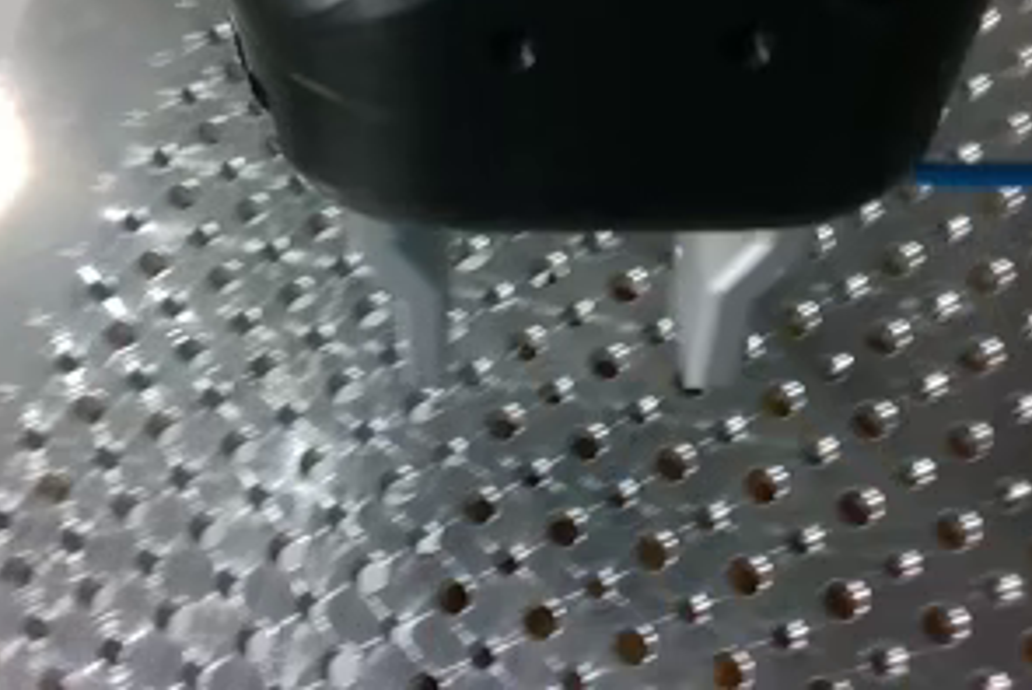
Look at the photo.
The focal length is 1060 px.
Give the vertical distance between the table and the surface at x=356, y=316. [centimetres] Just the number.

0.0

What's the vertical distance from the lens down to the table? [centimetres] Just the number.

23.9

